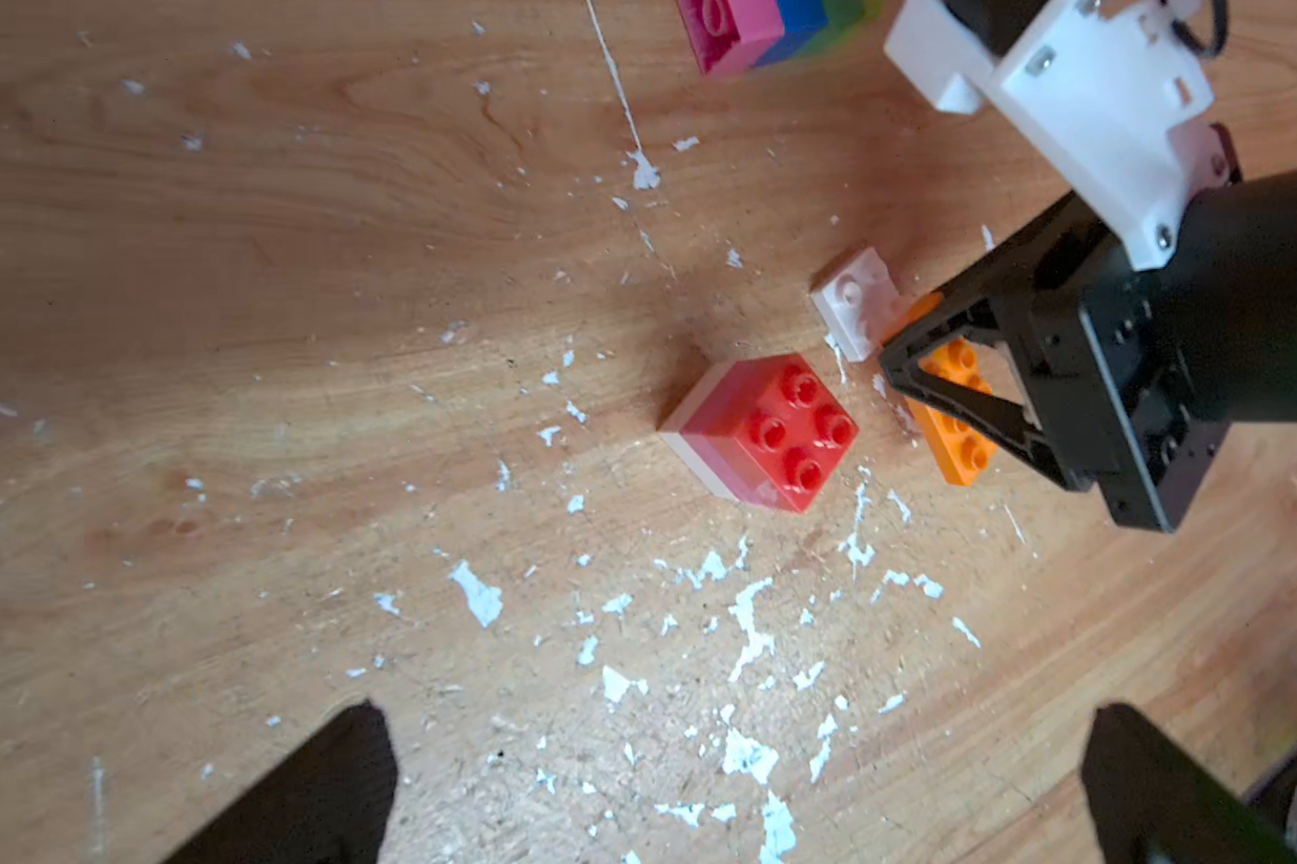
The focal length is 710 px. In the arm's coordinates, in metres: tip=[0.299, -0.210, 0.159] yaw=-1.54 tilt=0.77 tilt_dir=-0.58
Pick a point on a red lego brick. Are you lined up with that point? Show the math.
Red lego brick: pixel (761, 431)
Spot straight below the gripper: (514, 574)
Error right in the image ≈ 0.052 m
Error up in the image ≈ 0.040 m
Image right, in the arm's axes = (cos(yaw), sin(yaw)) = (cos(-1.54), sin(-1.54)) = (0.031, -1.000)
Image up, in the arm's axes = (-sin(yaw), cos(yaw)) = (1.000, 0.031)
Move = error right × image right + error up × image up = 0.052 × (0.031, -1.000) + 0.040 × (1.000, 0.031) = (0.042, -0.051) m
Goal = tip + move = (0.299, -0.210) + (0.042, -0.051) = (0.341, -0.261) m
Distance to move = √(0.042² + (-0.051)²) = 0.066 m
Lined up (within 0.02 m)? 0.066 ≥ 0.02, so no
